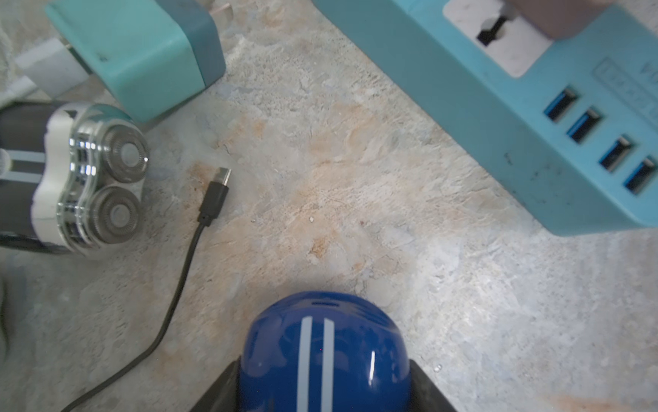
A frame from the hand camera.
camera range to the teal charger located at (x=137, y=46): 9.2 centimeters.
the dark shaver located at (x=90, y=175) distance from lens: 8.7 centimeters.
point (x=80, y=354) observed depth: 9.8 centimeters.
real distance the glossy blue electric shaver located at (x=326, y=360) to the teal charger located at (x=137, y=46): 11.6 centimeters.
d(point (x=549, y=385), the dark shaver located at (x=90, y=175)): 18.5 centimeters.
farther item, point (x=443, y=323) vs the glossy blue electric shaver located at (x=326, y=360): Point (x=443, y=323).
